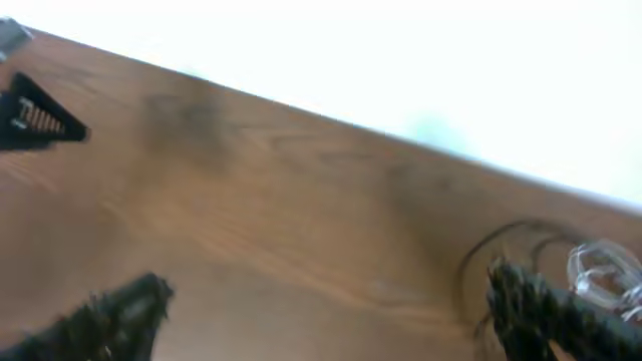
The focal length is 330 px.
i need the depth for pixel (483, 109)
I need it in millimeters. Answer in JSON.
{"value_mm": 554}

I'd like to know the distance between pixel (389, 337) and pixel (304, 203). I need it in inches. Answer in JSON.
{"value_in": 10.0}

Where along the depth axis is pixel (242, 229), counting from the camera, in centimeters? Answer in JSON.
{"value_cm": 55.4}

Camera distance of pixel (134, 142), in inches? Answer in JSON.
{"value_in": 25.0}

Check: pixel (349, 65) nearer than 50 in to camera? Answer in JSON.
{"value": true}

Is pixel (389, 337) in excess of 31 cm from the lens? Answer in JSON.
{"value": true}

